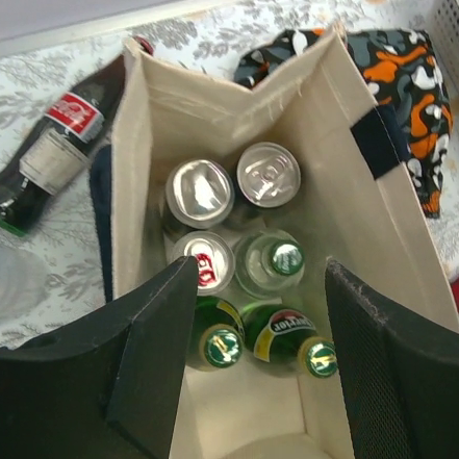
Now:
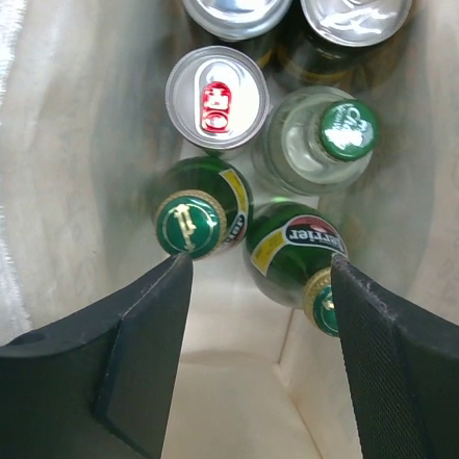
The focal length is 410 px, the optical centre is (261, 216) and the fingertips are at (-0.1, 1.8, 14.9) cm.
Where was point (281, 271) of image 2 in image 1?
[278, 353]
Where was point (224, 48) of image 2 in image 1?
[199, 232]
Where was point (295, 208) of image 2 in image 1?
[269, 308]
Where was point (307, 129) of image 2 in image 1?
[261, 260]
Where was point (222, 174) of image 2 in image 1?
[218, 306]
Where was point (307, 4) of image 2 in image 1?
[245, 190]
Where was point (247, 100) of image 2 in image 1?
[220, 259]
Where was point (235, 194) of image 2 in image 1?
[230, 314]
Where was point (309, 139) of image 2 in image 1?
[264, 265]
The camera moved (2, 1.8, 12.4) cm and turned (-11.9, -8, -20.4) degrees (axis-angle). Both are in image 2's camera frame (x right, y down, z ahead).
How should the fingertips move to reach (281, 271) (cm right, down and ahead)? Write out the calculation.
Same point in image 1: (278, 353)
Lens distortion: small, but the shift is too small to rely on once the turn is undone
Estimated depth ≈ 22.3 cm
Right of the camera = (x − centre x) × depth ÷ focal length = (281 − 261) × 22.3 ÷ 410 = 1.1 cm
Down from the camera = (y − centre y) × depth ÷ focal length = (271 − 216) × 22.3 ÷ 410 = 3.0 cm
Offset = (right, down, depth) − fingertips = (1.1, 3.0, 22.3) − (-0.1, 1.8, 14.9) = (1.2, 1.2, 7.4) cm
Between the fingers? no
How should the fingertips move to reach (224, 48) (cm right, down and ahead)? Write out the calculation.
Same point in image 1: (199, 232)
Lens distortion: small
Corrected for the turn = (199, 232) rotated by (11.9, 8, 20.4) degrees = (269, 135)
Shift in y = 135 − 48 = 87 px
Pixels from centre = 135 − 216 = -81 px
Depth = (focal length × move down − pixels from centre × move ahead) ÷ shift = (410 × 1.8 − (-81) × 12.4) ÷ 87 = (738 − (-1004.4)) ÷ 87 = 1742.4 ÷ 87 = 20.0 cm
Right of the camera = (x − centre x) × depth ÷ focal length = (224 − 261) × 20.0 ÷ 410 = -1.8 cm
Down from the camera = (y − centre y) × depth ÷ focal length = (48 − 216) × 20.0 ÷ 410 = -8.2 cm
Offset = (right, down, depth) − fingertips = (-1.8, -8.2, 20.0) − (-0.1, 1.8, 14.9) = (-1.7, -10.0, 5.1) cm
Between the fingers? no
